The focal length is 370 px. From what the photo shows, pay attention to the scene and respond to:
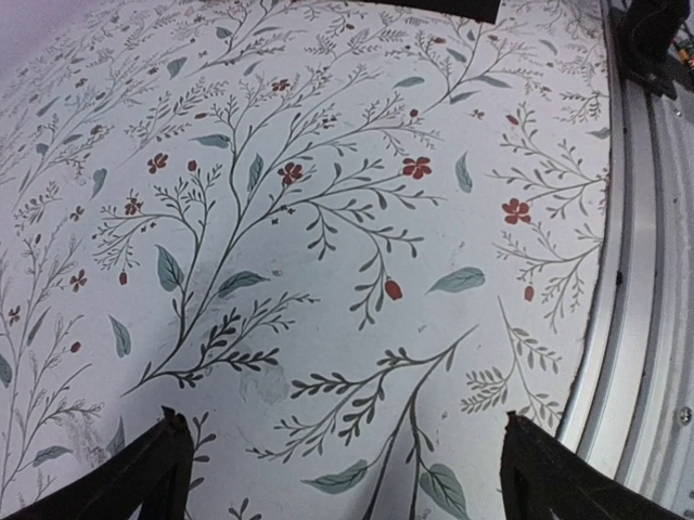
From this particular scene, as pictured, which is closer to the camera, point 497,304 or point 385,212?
point 497,304

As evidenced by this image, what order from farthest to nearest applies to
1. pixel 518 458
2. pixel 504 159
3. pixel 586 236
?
pixel 504 159
pixel 586 236
pixel 518 458

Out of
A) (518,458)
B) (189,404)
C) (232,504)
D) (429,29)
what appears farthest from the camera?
(429,29)

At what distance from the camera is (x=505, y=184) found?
200 millimetres

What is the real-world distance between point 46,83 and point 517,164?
48.8cm

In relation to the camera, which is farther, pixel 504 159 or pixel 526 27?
pixel 526 27

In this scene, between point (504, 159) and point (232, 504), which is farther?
point (504, 159)

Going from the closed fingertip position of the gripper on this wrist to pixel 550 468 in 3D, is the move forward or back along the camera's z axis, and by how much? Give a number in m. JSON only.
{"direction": "back", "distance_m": 0.029}

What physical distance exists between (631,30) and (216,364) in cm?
50.1

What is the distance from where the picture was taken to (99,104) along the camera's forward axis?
264 mm

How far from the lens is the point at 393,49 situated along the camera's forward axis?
0.877 feet

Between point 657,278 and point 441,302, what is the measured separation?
0.143 metres

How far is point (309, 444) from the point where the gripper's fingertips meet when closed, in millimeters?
60

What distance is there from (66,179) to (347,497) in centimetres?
28.1

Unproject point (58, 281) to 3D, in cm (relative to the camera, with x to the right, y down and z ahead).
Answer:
(-17.9, 1.6, 18.4)

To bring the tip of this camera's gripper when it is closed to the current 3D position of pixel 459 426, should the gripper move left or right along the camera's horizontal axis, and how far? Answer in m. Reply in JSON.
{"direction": "right", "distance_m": 0.050}

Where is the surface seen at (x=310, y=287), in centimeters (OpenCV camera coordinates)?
(-1.6, 1.6, 17.7)

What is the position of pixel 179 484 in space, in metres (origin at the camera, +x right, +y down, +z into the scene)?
(-0.046, 0.064, 0.082)

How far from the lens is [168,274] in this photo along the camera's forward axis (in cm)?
18.3

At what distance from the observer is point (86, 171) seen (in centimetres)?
22.5

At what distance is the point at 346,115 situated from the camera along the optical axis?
0.230 metres

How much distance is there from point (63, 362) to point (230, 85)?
22.4 cm

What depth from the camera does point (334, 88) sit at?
0.244 meters

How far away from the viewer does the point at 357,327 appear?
0.547 ft

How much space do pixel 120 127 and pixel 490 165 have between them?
27.1cm

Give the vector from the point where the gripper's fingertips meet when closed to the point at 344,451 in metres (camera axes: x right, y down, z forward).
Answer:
(0.000, 0.031, 0.048)

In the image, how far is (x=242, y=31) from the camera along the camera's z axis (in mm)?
295
